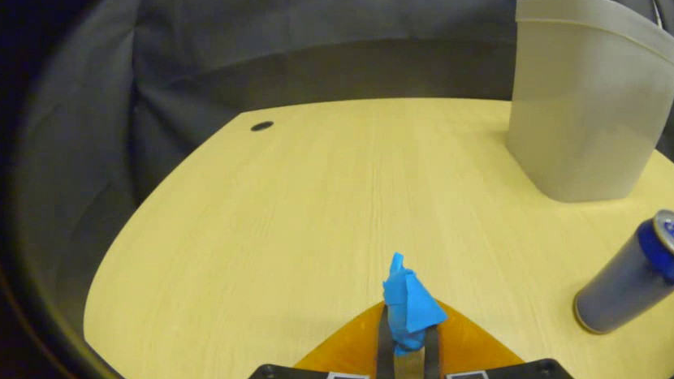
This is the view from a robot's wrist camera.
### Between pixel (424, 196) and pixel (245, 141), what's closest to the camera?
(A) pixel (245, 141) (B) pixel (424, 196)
(B)

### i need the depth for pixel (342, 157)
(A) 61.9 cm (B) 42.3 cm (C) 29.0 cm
(B)

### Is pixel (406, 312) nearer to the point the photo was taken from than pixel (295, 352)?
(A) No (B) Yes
(B)

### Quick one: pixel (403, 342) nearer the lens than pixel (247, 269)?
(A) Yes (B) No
(A)

